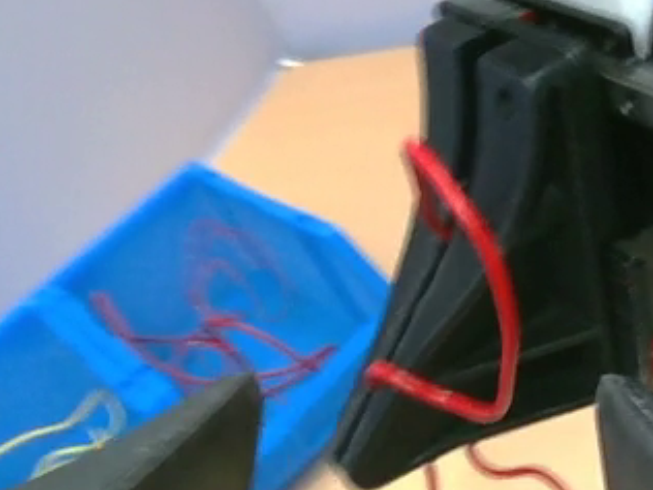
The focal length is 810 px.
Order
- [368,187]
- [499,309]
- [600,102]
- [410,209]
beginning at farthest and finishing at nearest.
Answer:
[368,187] → [410,209] → [499,309] → [600,102]

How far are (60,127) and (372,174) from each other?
0.919 feet

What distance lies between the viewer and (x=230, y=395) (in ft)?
0.442

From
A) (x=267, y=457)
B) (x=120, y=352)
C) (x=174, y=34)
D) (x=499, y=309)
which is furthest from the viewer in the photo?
(x=174, y=34)

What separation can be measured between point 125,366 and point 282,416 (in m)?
0.100

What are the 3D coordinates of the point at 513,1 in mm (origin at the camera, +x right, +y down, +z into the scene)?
(48, -62, 205)

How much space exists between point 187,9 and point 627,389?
843 millimetres

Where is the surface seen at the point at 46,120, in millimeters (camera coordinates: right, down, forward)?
(-241, -107, 762)

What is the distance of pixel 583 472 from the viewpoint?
436mm

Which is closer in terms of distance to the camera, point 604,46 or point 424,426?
point 604,46

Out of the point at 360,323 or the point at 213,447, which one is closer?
the point at 213,447

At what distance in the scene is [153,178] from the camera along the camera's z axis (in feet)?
2.815

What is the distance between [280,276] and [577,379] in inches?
18.33

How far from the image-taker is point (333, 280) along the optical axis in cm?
56.7

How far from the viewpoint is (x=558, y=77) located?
17.0 cm

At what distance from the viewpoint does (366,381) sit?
0.716 ft

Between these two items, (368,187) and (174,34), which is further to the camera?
(174,34)

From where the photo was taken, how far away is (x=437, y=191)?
20.3cm

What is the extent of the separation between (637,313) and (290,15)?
0.862 m

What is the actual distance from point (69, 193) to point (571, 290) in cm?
65.0

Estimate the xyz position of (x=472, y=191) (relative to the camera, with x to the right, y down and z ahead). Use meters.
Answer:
(0.037, -0.013, 0.200)

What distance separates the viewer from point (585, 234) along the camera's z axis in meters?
0.189

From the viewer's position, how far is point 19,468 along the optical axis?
2.097 ft
